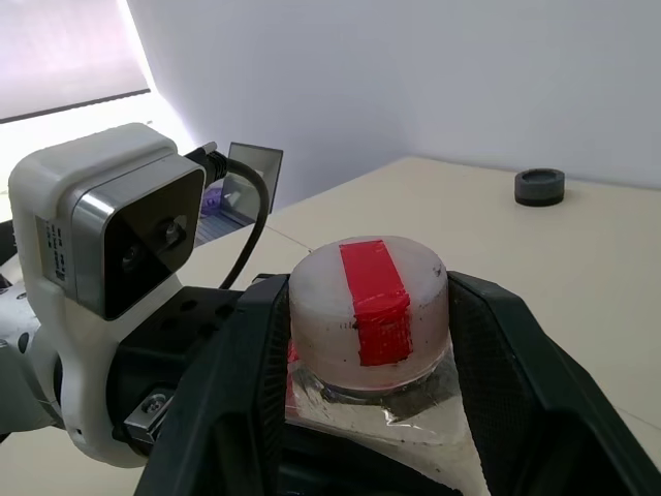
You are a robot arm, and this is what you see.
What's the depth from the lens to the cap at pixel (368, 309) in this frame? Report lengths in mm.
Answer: 85 millimetres
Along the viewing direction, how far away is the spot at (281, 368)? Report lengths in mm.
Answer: 79 millimetres
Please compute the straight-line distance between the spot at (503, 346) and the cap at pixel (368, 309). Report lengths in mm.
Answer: 28 millimetres
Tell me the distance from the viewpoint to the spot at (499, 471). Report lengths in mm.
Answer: 68 millimetres
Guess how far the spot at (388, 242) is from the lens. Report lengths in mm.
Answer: 110 millimetres
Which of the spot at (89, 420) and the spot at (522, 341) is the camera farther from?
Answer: The spot at (89, 420)
